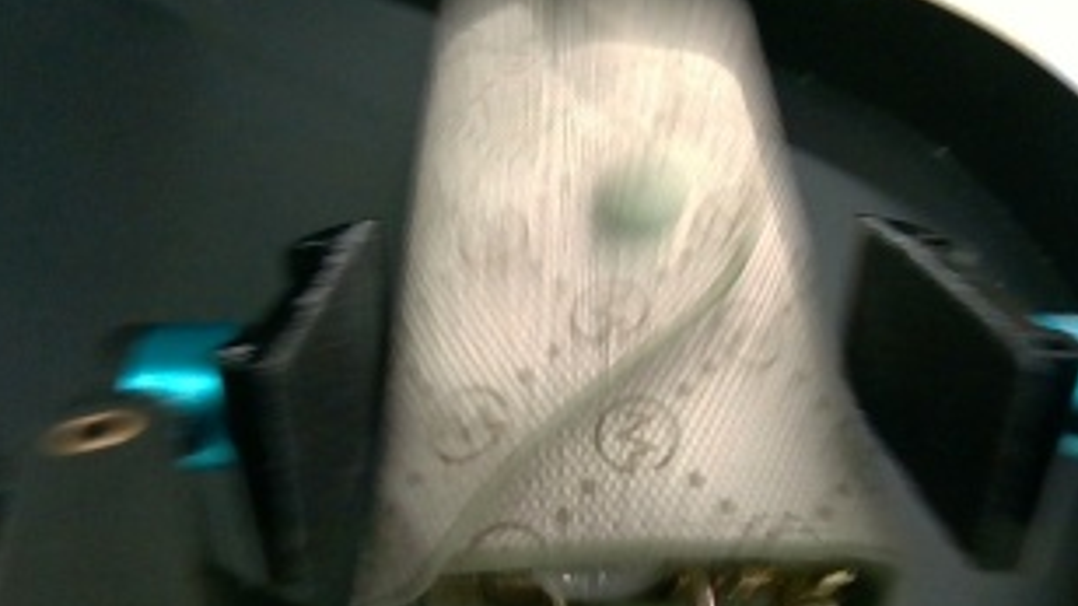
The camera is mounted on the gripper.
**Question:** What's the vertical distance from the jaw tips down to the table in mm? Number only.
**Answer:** 23

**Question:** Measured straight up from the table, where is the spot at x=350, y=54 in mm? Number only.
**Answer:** 0

